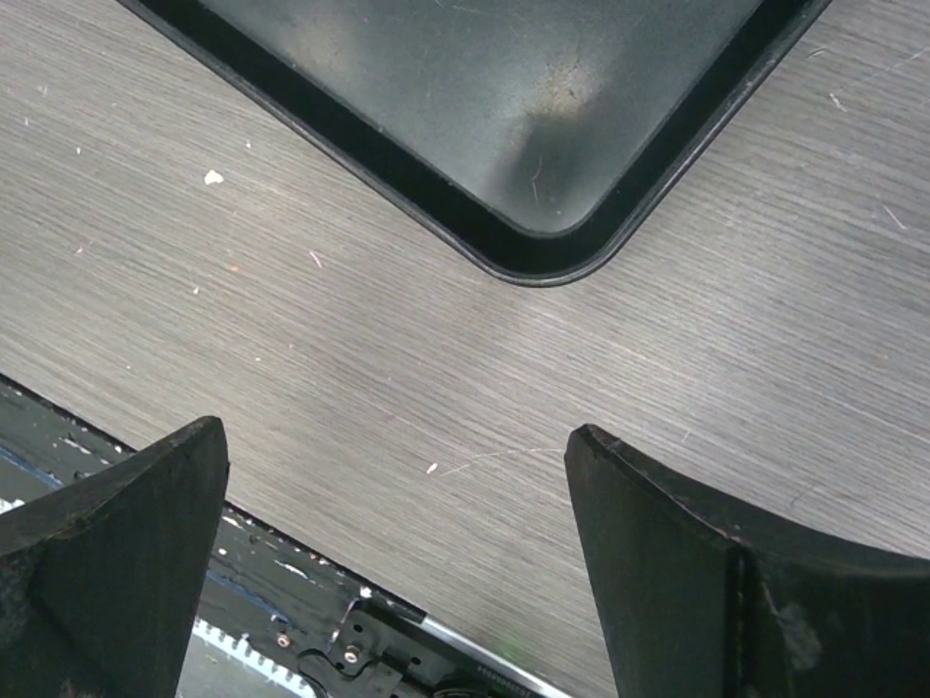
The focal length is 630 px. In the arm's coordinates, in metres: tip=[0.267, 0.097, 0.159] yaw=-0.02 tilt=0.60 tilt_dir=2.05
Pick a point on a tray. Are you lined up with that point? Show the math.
Tray: at (525, 115)
Where the gripper would land if lowered straight down: (504, 284)
Offset right in the picture ≈ 0.007 m
Offset up in the picture ≈ 0.071 m
Picture right, in the arm's axes = (cos(yaw), sin(yaw)) = (cos(-0.02), sin(-0.02)) = (1.000, -0.020)
Picture up, in the arm's axes = (-sin(yaw), cos(yaw)) = (0.020, 1.000)
Move = offset right × picture right + offset up × picture up = 0.007 × (1.000, -0.020) + 0.071 × (0.020, 1.000) = (0.008, 0.071) m
New position = tip + move = (0.267, 0.097) + (0.008, 0.071) = (0.275, 0.168) m
Distance to move = √(0.008² + 0.071²) = 0.071 m
Lined up (within 0.02 m)? 0.071 ≥ 0.02, so no
